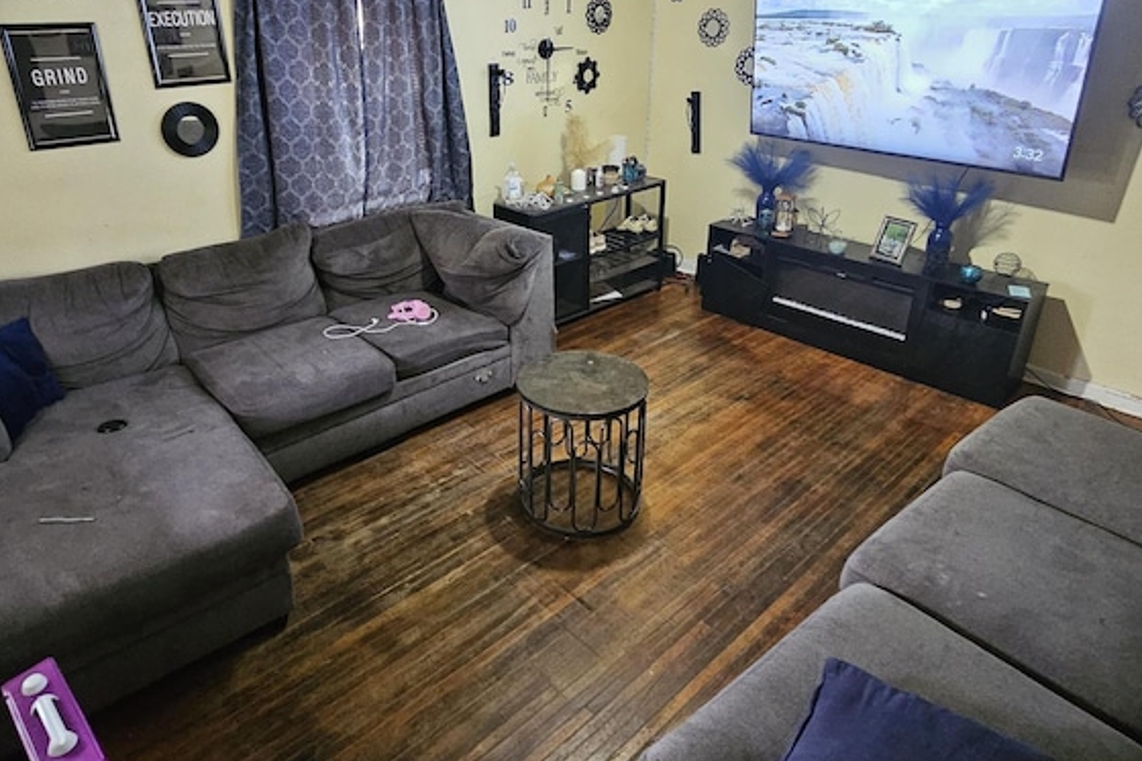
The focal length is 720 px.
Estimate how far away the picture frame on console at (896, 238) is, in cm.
392.6
